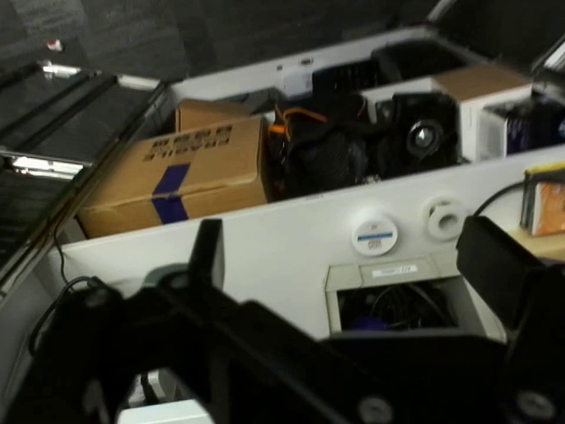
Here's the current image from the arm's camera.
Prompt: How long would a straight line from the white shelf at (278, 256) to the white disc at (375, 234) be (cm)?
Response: 14.9

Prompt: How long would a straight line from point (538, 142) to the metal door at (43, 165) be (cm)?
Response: 89.0

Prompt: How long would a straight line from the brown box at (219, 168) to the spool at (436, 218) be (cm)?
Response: 39.8

